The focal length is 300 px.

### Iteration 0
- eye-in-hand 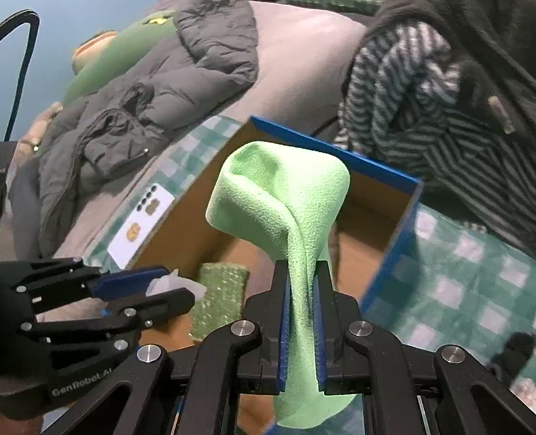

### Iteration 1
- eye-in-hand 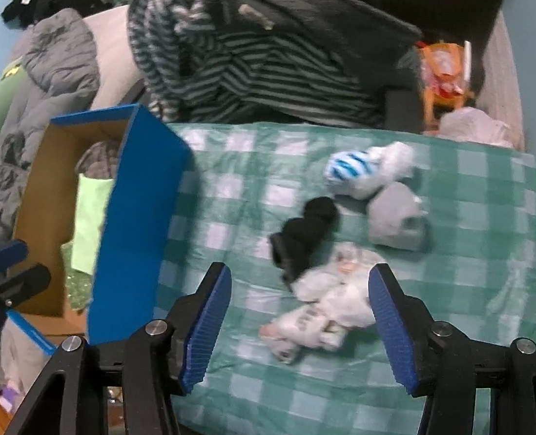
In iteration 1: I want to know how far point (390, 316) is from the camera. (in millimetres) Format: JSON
{"estimate_mm": 90}

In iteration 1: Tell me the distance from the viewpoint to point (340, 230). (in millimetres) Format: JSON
{"estimate_mm": 305}

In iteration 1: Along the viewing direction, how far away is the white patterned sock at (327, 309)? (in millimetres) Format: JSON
{"estimate_mm": 253}

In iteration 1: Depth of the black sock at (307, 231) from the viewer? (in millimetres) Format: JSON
{"estimate_mm": 278}

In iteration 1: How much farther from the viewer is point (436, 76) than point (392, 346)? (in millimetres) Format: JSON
{"estimate_mm": 592}

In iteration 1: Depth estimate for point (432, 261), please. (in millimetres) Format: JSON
{"estimate_mm": 267}

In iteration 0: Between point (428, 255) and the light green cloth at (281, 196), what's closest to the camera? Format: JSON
{"estimate": "light green cloth at (281, 196)"}

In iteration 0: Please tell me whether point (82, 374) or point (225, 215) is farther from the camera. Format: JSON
{"estimate": "point (225, 215)"}

